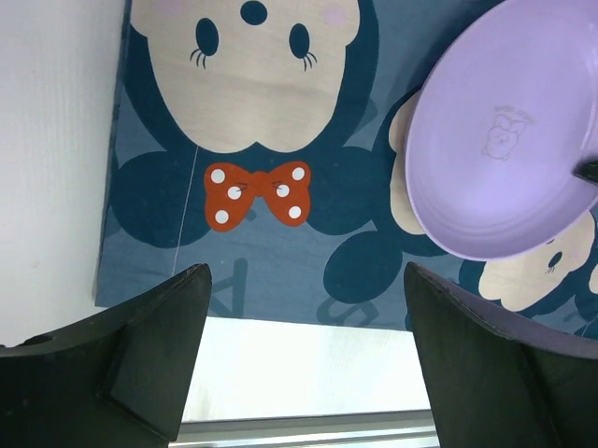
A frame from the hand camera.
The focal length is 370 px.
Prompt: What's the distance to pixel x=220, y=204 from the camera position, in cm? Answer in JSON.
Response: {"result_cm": 25.7}

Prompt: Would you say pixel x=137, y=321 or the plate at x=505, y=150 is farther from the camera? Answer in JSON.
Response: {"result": "plate at x=505, y=150"}

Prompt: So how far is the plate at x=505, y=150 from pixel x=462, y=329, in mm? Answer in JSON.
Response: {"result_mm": 250}

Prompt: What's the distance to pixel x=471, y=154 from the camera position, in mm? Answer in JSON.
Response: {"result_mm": 285}

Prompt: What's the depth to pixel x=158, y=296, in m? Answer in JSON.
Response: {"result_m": 0.106}

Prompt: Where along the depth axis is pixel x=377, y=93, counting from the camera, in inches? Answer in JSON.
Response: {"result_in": 9.8}

